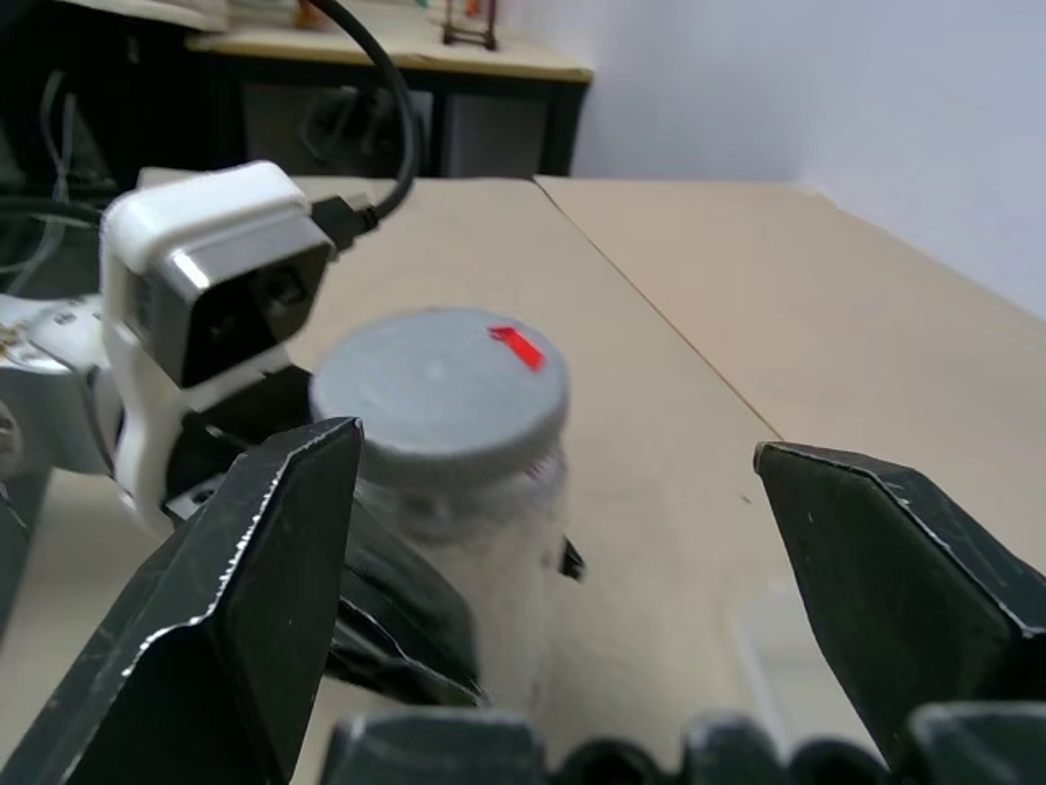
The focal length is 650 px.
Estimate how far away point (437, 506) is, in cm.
12.7
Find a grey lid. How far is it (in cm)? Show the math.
Pixel: (455, 412)
Edge pixels: (318, 416), (567, 381)
Apparent span = sqrt((567 - 318)^2 + (416 - 381)^2) = 251 px
Actual span: about 5.3 cm
Distance from the camera = focal length * actual span / apparent span = 650 * 5.3 / 251 = 13.7 cm
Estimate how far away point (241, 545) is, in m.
0.063
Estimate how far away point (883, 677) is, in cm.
7.3
